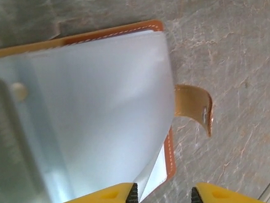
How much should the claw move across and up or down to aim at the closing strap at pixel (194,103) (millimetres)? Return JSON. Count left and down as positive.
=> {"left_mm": -18, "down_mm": -8}
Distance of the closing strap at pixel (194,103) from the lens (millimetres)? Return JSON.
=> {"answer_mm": 147}
